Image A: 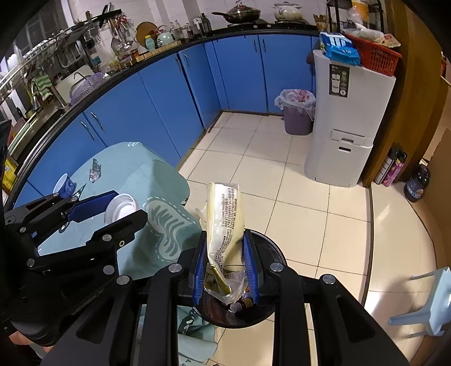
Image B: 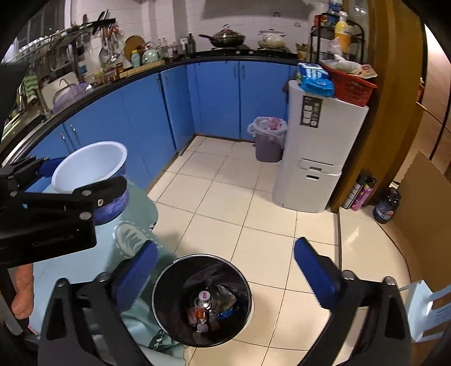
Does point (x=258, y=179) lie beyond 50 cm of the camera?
Yes
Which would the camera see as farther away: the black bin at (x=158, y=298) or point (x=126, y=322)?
The black bin at (x=158, y=298)
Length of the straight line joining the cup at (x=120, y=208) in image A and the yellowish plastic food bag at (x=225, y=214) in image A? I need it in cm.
Approx. 11.0 cm
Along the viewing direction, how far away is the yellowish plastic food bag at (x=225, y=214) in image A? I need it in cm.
Approx. 10.2 cm
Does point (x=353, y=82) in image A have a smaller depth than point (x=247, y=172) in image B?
Yes
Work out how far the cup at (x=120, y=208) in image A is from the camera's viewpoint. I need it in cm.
Approx. 14.4 cm
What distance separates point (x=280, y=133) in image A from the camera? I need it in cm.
Approx. 123.7 cm
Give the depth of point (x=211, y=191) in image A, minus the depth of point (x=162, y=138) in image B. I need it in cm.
-106.2 cm
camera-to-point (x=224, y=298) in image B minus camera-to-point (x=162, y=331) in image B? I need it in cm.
Approx. 15.8 cm
